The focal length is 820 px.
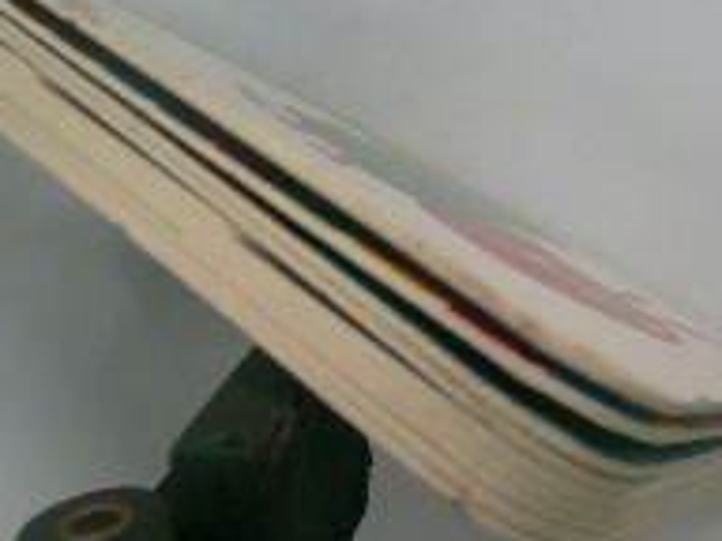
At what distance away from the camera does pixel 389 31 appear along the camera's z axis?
0.28 metres

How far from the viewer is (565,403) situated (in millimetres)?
65

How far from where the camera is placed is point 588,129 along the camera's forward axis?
0.23 meters

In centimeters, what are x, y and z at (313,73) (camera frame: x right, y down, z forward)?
(-1.3, -6.3, 27.1)

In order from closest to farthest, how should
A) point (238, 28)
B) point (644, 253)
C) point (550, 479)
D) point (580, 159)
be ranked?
point (550, 479) → point (644, 253) → point (580, 159) → point (238, 28)

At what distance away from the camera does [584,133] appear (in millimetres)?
226

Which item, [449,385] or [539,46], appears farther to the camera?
[539,46]

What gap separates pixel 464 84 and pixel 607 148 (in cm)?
5.3

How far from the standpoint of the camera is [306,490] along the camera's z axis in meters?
0.08

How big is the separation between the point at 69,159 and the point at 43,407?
0.14 meters

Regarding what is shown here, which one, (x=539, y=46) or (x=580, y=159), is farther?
(x=539, y=46)

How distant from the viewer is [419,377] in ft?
0.23

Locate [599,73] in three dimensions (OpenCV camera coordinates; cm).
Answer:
(7.2, -6.0, 24.0)

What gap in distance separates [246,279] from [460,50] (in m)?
0.20

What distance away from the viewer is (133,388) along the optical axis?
210 millimetres

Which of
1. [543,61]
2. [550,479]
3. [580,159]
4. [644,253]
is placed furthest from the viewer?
[543,61]

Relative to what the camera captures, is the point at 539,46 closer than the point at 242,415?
No

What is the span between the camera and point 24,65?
98mm

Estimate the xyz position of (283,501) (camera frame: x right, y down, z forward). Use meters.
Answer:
(-0.006, 0.020, 0.074)

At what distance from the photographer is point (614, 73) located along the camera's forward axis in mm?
239

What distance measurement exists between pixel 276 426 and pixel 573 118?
0.588 ft

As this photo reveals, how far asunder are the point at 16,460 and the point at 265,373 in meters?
0.14
